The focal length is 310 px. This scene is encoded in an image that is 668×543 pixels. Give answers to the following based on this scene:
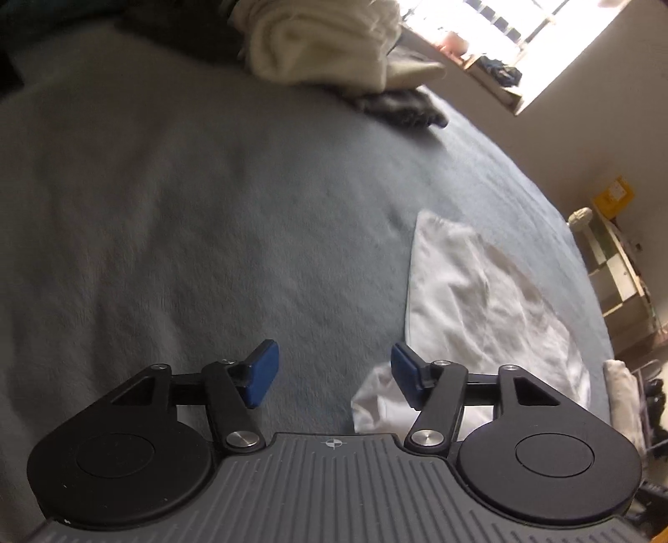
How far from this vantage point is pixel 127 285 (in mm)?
142

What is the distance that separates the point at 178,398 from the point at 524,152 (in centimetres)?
187.6

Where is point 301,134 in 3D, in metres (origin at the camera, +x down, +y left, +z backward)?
(-0.148, 0.035, -0.302)

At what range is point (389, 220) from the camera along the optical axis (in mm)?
297

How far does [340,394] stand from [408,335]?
2.93 inches

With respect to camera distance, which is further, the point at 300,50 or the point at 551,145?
the point at 551,145

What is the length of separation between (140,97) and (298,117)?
0.573 ft

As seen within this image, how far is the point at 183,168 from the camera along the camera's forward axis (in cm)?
20.3

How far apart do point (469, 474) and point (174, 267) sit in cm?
17.0

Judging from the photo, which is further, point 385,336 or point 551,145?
point 551,145

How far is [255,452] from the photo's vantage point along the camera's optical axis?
2.24 inches

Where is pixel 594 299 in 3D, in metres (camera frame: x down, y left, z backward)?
(0.066, -0.790, -0.723)

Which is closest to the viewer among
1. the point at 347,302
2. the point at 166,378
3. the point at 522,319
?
the point at 166,378

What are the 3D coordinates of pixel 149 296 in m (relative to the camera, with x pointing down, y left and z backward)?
(0.010, 0.099, -0.147)

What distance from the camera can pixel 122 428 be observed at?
0.179 ft

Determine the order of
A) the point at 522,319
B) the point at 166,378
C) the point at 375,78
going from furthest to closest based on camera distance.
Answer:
1. the point at 375,78
2. the point at 522,319
3. the point at 166,378

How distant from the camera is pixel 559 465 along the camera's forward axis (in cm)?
4.3

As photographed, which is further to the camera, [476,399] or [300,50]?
[300,50]

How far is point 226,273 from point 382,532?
0.165 meters

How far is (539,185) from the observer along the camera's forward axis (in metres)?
1.507

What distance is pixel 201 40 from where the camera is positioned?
299 mm

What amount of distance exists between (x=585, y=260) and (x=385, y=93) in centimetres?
163.9

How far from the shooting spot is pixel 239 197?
0.216 m
